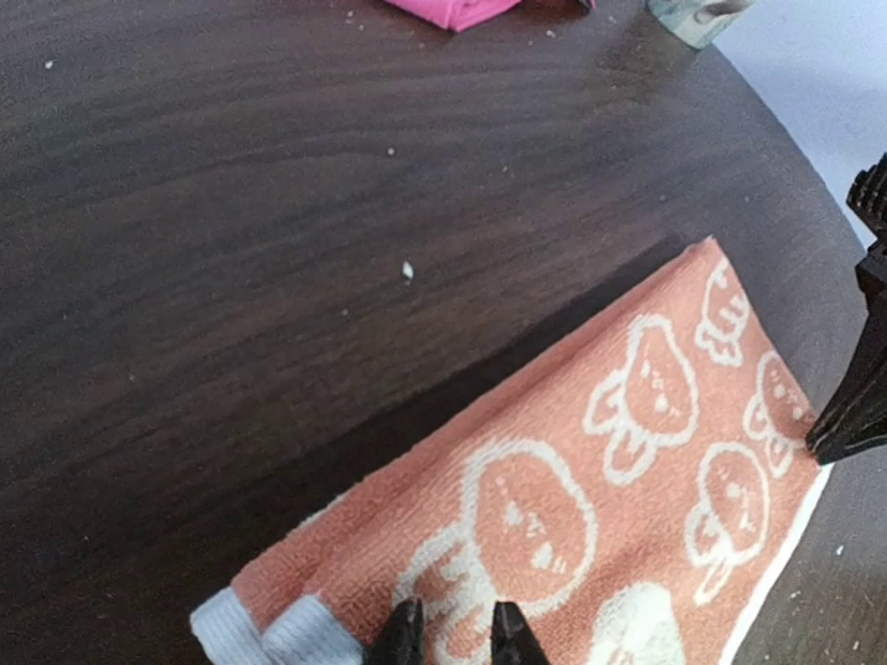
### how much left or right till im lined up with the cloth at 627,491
0.052 metres right.

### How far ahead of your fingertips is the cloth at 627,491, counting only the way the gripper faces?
0.053 metres.

